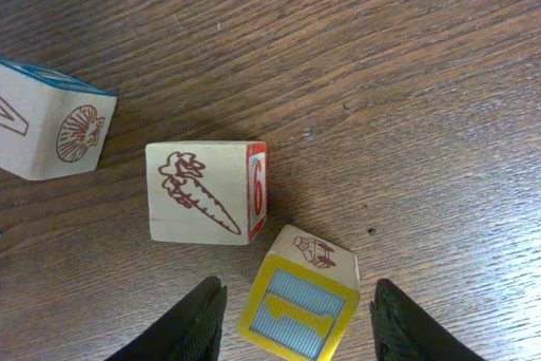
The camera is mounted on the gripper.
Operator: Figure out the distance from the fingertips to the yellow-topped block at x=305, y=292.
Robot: Around 0.006 metres
